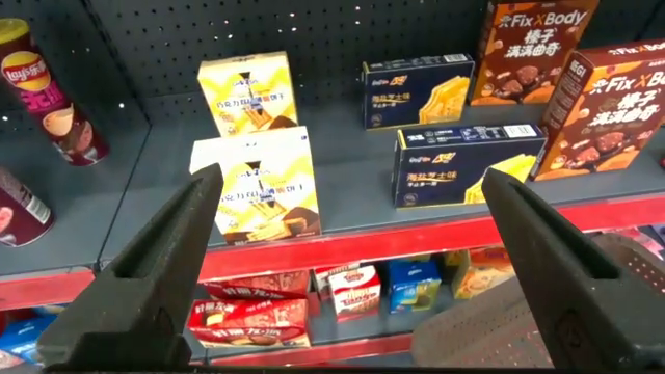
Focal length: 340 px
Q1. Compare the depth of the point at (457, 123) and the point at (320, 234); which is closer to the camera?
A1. The point at (320, 234)

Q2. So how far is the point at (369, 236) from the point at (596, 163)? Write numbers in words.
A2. Thirty-two centimetres

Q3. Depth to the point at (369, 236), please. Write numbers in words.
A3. Forty-three centimetres

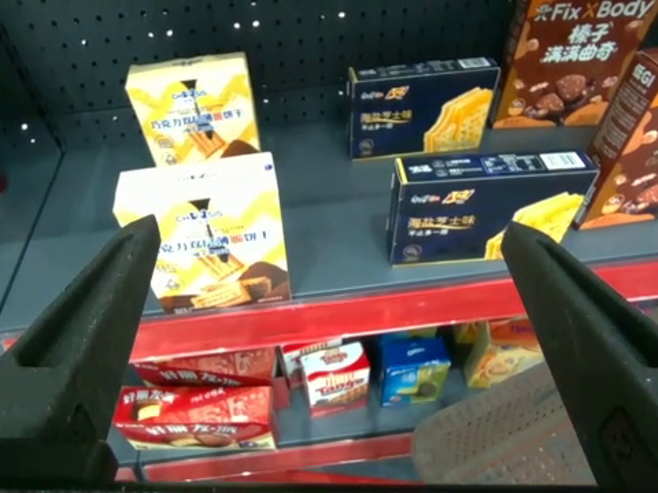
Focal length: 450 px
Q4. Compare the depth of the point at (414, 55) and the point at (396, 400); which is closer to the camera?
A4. The point at (414, 55)

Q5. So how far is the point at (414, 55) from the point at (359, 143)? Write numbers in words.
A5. Fourteen centimetres

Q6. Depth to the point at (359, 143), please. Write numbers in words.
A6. Fifty-two centimetres

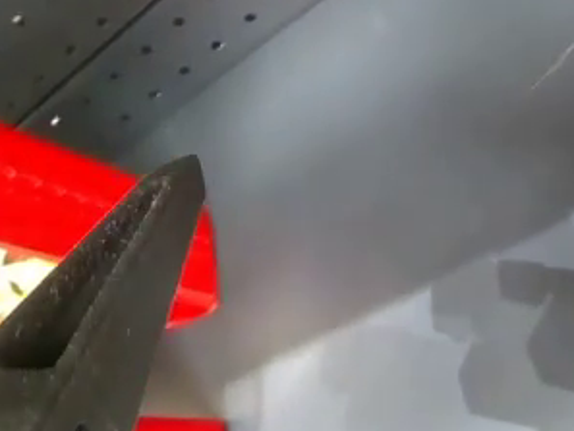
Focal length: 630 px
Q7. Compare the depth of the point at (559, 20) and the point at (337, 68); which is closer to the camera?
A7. The point at (559, 20)

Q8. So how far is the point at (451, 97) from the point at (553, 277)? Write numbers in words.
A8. Nine centimetres

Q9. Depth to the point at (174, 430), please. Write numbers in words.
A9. Twenty-six centimetres

